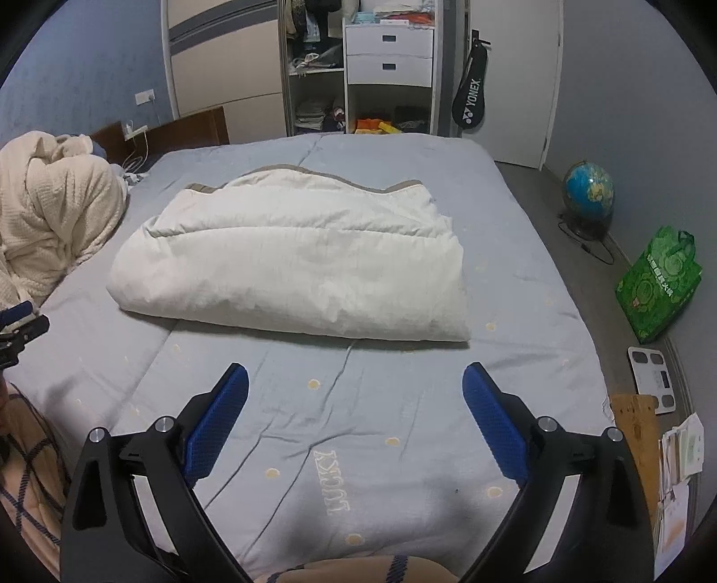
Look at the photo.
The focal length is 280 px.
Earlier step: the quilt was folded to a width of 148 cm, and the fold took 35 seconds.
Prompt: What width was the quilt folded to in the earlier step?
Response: The quilt was folded to a width of 148 cm.

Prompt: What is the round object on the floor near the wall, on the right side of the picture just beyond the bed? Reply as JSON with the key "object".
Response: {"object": "globe"}

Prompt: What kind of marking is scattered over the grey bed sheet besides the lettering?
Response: The sheet has small, pale yellow round spots scattered over it.

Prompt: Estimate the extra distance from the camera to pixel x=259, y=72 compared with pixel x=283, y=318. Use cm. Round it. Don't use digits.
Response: Eighty-nine centimetres.

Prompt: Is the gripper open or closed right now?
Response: It is open

